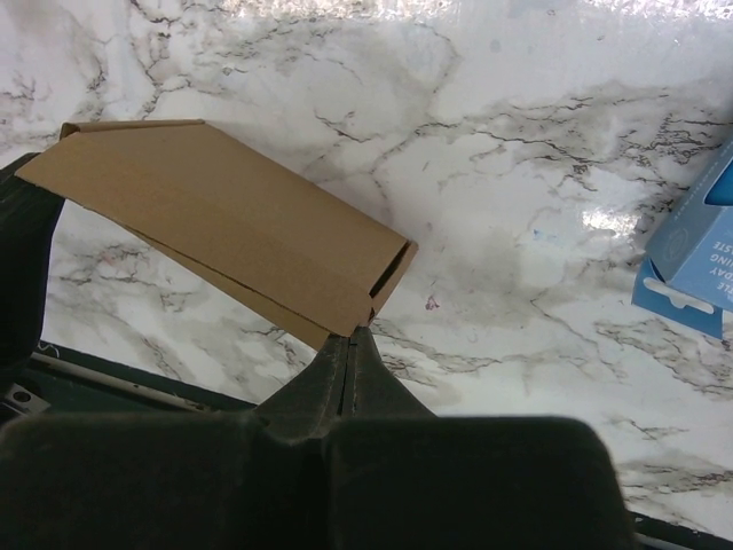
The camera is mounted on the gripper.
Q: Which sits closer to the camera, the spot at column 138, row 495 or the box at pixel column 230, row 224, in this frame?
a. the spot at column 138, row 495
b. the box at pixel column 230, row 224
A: a
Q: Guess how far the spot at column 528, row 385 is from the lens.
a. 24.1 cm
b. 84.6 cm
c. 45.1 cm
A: a
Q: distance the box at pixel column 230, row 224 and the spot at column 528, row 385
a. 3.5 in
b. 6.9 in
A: b
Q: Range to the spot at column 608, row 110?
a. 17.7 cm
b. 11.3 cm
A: a
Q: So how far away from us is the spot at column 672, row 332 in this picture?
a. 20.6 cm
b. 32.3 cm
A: a
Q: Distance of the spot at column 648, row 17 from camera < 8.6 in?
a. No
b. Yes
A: b
